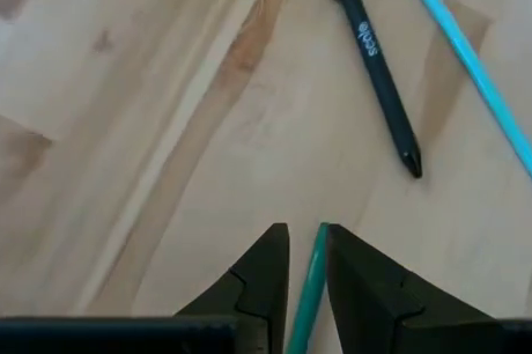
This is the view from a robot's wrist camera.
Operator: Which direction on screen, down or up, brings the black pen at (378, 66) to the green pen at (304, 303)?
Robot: Down
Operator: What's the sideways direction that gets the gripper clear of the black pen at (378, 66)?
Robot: Left
